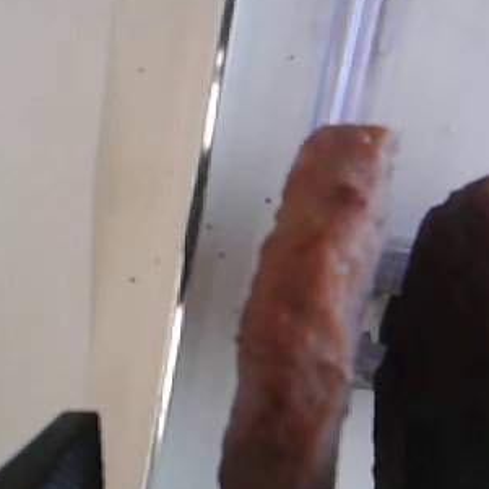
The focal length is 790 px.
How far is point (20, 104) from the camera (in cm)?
17.8
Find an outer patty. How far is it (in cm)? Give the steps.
Pixel: (319, 260)
Opposite edges: (239, 380), (347, 402)
Size in the image = sqrt((347 - 239)**2 + (402 - 380)**2) = 110 px
Real size ~ 1.4 cm
Distance = focal length * real size / size in the image = 790 * 1.4 / 110 = 10.1 cm
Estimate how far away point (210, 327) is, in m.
0.19
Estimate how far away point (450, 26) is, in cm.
16.8
